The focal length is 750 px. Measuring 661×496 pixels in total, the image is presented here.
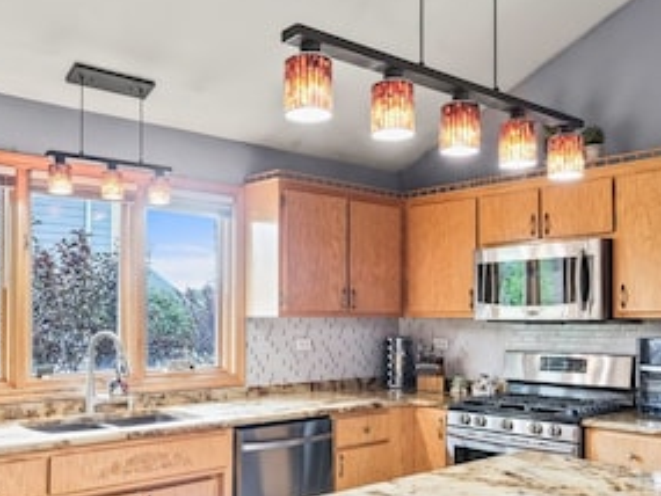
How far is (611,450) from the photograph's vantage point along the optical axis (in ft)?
11.4

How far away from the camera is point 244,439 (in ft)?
11.7

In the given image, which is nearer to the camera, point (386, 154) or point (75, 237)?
point (75, 237)

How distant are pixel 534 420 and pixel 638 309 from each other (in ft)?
2.46

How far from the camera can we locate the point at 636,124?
4177mm

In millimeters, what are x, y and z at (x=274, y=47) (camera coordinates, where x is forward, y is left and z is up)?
(3717, 278, 971)

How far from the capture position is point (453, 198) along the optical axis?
181 inches

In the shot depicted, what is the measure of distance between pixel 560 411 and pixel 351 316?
4.78 feet

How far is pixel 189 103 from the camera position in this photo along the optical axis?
3.96m

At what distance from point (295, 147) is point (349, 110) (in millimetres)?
438

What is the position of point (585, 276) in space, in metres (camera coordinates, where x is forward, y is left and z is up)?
(3.86, -1.29, -0.15)

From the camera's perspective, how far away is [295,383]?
4.63 metres

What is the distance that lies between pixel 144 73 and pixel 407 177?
223 centimetres

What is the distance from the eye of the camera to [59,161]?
121 inches

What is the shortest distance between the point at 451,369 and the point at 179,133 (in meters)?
2.28

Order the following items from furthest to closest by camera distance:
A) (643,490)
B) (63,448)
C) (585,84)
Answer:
(585,84) > (63,448) > (643,490)

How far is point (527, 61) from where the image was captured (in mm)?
4519

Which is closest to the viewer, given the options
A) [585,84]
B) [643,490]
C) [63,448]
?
[643,490]

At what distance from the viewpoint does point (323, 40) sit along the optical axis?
168 centimetres

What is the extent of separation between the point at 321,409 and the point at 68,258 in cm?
152

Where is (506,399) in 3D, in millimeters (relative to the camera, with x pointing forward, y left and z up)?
(4209, -984, -859)

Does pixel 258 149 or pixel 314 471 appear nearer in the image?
pixel 314 471

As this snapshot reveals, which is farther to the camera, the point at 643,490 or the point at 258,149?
the point at 258,149
